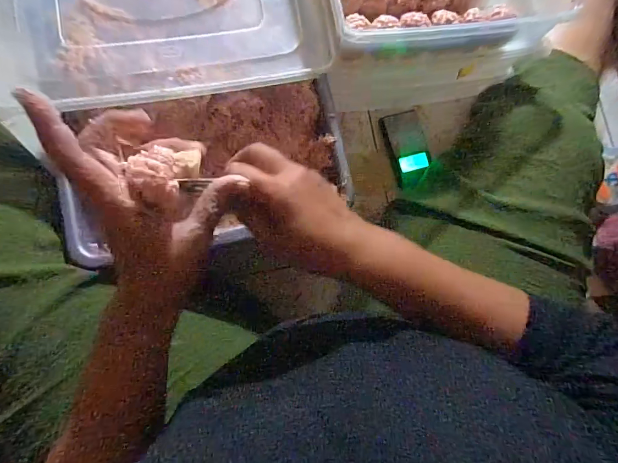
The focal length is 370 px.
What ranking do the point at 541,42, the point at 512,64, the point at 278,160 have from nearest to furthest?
1. the point at 278,160
2. the point at 541,42
3. the point at 512,64

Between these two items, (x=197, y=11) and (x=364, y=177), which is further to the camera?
(x=364, y=177)

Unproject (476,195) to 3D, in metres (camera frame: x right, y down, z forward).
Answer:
(0.204, -0.044, 0.447)

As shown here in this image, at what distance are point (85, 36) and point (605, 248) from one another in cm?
74.2

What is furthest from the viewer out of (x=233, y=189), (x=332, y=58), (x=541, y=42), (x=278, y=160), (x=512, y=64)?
(x=512, y=64)

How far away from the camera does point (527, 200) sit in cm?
42.5

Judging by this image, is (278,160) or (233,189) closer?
(233,189)

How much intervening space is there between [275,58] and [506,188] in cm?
30.8

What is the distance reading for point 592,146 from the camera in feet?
1.42

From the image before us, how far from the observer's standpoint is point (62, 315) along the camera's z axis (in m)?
0.37

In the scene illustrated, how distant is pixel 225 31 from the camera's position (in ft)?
1.40

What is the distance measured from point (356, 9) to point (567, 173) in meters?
0.30

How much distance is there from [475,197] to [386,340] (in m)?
0.23

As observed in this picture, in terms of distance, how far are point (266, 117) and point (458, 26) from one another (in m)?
0.24

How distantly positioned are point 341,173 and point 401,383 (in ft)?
0.75

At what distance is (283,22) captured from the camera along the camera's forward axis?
426mm

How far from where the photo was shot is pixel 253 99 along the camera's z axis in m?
0.46

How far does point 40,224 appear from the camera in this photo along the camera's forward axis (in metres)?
0.39

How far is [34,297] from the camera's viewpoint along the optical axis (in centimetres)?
36.9

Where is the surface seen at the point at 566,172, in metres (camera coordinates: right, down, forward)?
(0.296, -0.068, 0.419)

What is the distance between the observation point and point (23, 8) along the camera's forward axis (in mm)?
402

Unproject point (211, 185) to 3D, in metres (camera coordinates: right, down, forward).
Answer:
(-0.066, -0.032, 0.256)

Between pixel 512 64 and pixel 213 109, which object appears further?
pixel 512 64
